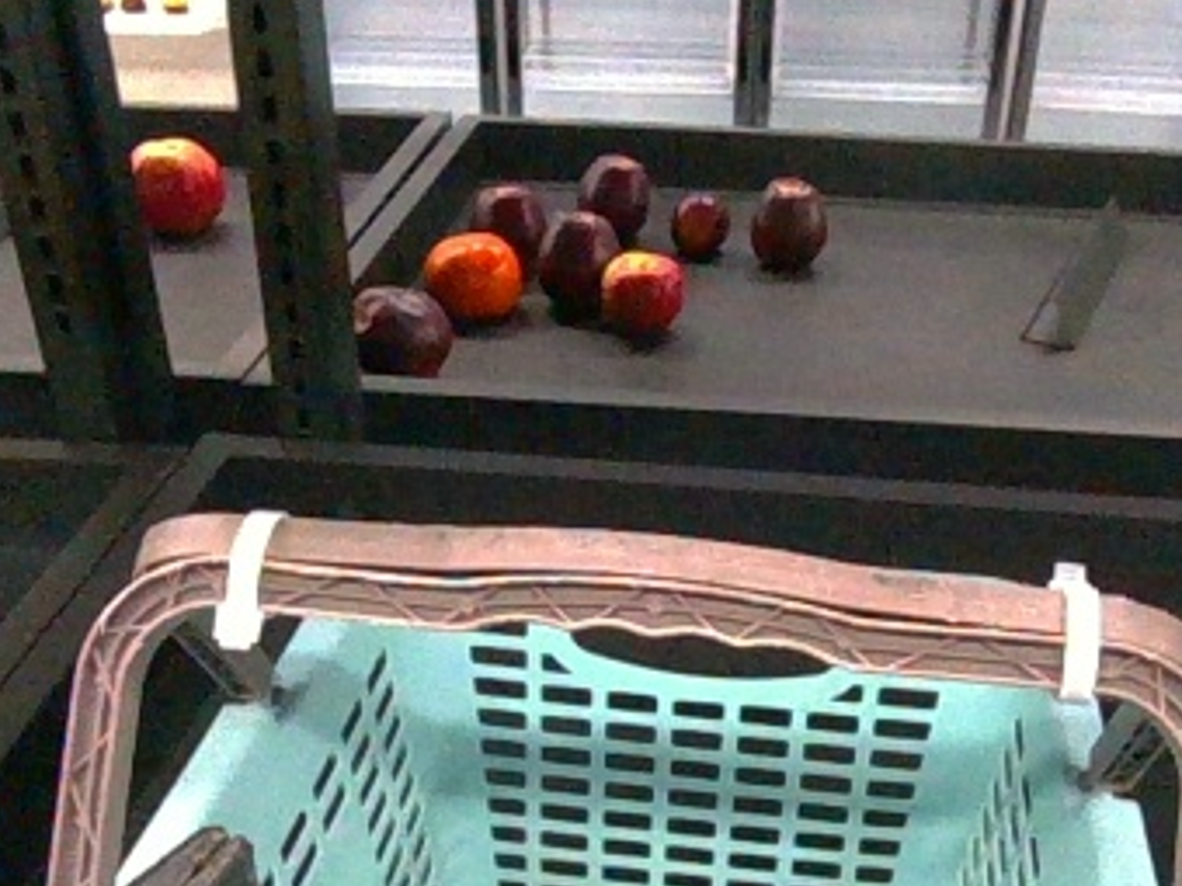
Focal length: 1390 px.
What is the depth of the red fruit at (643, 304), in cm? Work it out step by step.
Physical size ≈ 7.7 cm
Edges: (643, 251), (643, 338)
Apparent size = 338 − 251 = 87 px
Depth = focal length × physical size ÷ apparent size = 1390 × 7.7 ÷ 87 = 123.0 cm
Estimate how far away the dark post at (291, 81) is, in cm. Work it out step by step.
Physical size ≈ 5.1 cm
Edges: (236, 87), (330, 77)
Apparent size = √((330 − 236)² + (87 − 77)²) = 95 px
Depth = focal length × physical size ÷ apparent size = 1390 × 5.1 ÷ 95 = 74.6 cm
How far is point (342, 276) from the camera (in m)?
0.84
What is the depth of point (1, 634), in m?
0.70
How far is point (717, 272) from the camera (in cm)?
142.0
